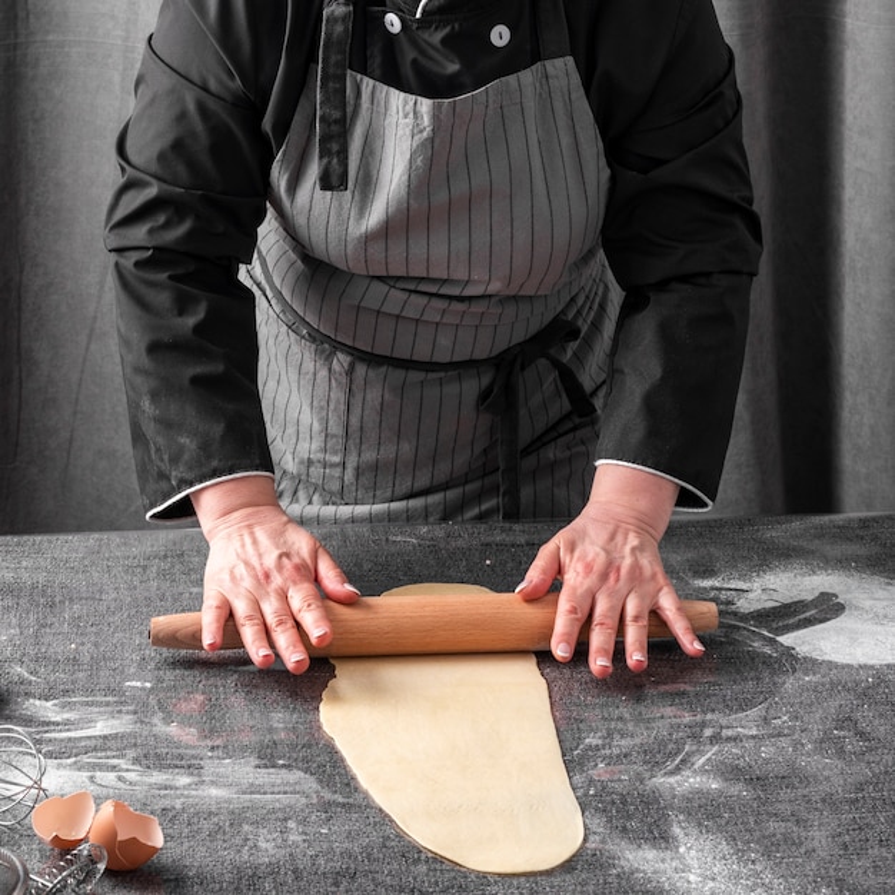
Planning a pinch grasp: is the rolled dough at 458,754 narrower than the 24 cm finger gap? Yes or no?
yes

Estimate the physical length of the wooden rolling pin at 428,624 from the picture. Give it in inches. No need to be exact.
18 in

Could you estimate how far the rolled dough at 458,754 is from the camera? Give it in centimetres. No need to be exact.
142 cm

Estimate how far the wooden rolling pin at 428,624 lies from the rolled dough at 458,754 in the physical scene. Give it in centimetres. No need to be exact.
14 cm

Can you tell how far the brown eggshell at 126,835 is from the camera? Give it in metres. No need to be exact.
1.28 m

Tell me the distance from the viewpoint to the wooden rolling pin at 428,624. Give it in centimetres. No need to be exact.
152 cm

